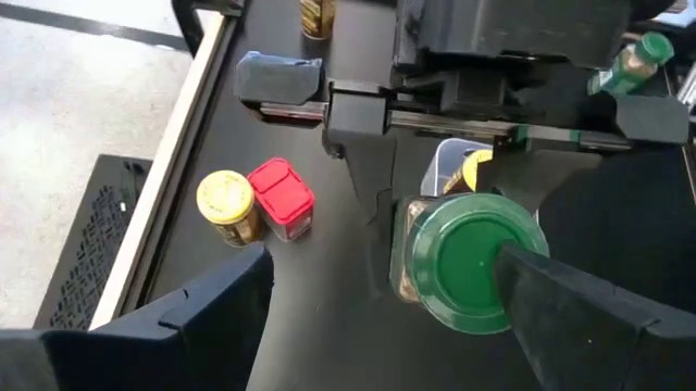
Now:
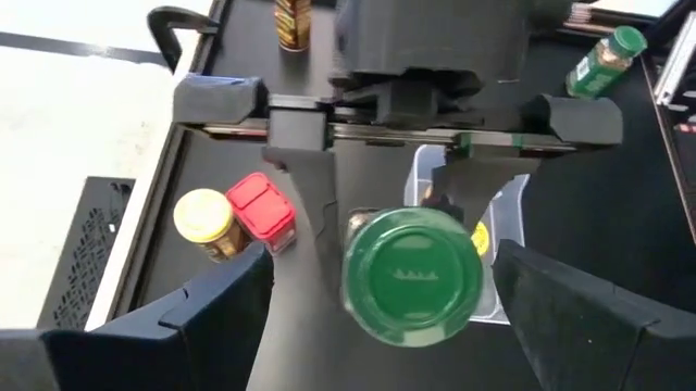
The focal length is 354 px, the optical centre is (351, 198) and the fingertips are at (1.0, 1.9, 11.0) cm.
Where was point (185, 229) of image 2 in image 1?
[207, 209]
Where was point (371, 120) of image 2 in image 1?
[429, 108]
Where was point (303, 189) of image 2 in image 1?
[359, 174]
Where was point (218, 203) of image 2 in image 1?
[241, 185]
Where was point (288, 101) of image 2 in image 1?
[350, 85]
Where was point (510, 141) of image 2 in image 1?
[568, 137]
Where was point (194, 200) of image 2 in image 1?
[217, 181]
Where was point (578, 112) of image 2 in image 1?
[644, 109]
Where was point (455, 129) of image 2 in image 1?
[511, 122]
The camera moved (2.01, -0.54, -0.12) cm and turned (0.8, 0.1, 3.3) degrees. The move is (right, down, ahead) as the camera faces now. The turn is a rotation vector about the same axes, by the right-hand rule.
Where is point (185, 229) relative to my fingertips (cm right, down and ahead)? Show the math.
Same point in image 1: (207, 209)
Lens distortion: small
With the camera's turn undone = (207, 209) rotated by (-0.8, -0.1, -3.3) degrees = (207, 222)
Parallax in x = 207 − 185 = 22 px
Pixels from centre = 207 − 351 = -144 px
Depth = (focal length × move right − pixels from centre × move ahead) / parallax = (354 × 2.01 − (-144) × (-0.12)) / 22 = (711.54 − 17.28) / 22 = 694.26 / 22 = 31.6 cm
Right of the camera = (x − centre x) × depth / focal length = (185 − 351) × 31.6 / 354 = -14.8 cm
Down from the camera = (y − centre y) × depth / focal length = (229 − 198) × 31.6 / 354 = 2.8 cm
From the fingertips = (right, down, depth) − fingertips = (-14.8, 2.8, 31.6) − (1.0, 1.9, 11.0) = (-15.8, 0.9, 20.6) cm
Between the fingers? no
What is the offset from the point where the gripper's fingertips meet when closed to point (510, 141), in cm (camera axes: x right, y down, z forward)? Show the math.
Same point in image 1: (568, 137)
Lens distortion: small
With the camera's turn undone = (568, 137) rotated by (-0.8, -0.1, -3.3) degrees = (563, 130)
Parallax in x = 563 − 510 = 53 px
Pixels from centre = 563 − 351 = 212 px
Depth = (focal length × move right − pixels from centre × move ahead) / parallax = (354 × 2.01 − 212 × (-0.12)) / 53 = (711.54 − (-25.44)) / 53 = 736.98 / 53 = 13.9 cm
Right of the camera = (x − centre x) × depth / focal length = (510 − 351) × 13.9 / 354 = 6.2 cm
Down from the camera = (y − centre y) × depth / focal length = (141 − 198) × 13.9 / 354 = -2.2 cm
From the fingertips = (right, down, depth) − fingertips = (6.2, -2.2, 13.9) − (1.0, 1.9, 11.0) = (5.2, -4.1, 2.9) cm
Between the fingers? no
